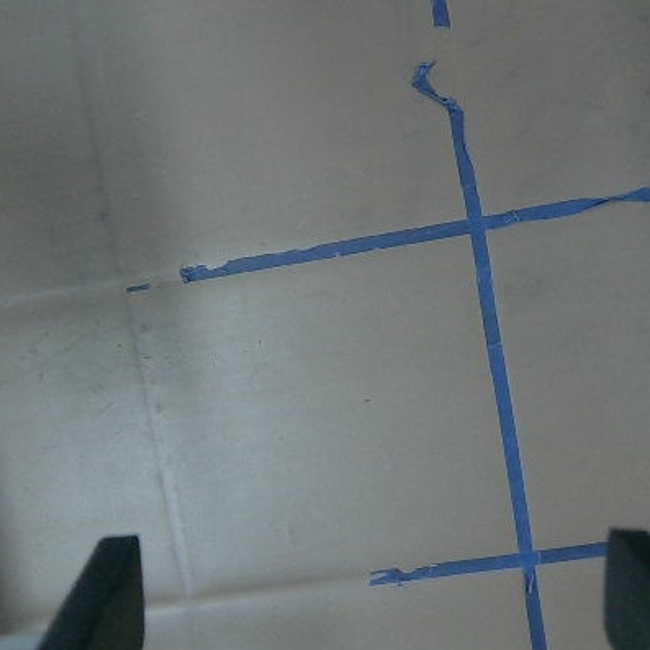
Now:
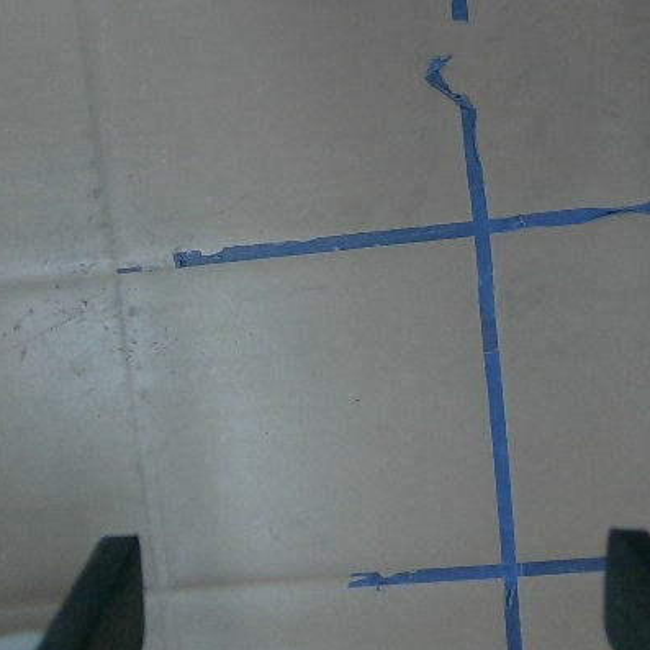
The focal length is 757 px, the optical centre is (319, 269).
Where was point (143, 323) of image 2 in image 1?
[154, 338]
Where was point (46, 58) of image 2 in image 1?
[47, 89]
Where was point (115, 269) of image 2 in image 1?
[125, 288]
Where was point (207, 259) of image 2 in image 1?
[212, 273]
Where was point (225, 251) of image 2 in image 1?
[229, 264]
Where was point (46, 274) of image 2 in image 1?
[59, 297]
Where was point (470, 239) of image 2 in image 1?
[466, 237]
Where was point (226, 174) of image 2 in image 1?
[226, 189]
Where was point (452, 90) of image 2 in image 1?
[439, 94]
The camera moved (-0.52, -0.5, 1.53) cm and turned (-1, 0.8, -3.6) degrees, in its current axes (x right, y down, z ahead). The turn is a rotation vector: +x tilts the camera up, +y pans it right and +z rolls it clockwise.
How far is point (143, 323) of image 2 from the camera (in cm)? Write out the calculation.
Match in image 1: (154, 338)
Lens distortion: small
With the camera's turn undone = (154, 338) rotated by (1, -0.8, 3.6) degrees = (140, 314)
Shift in y = 314 - 323 = -9 px, too small to triangulate
Depth by eye: about 53.0 cm
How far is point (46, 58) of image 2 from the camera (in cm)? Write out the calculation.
Match in image 1: (47, 89)
Lens distortion: small
With the camera's turn undone = (47, 89) rotated by (1, -0.8, 3.6) degrees = (46, 57)
Shift in y = 57 - 58 = -1 px, too small to triangulate
Depth by eye: about 51.5 cm
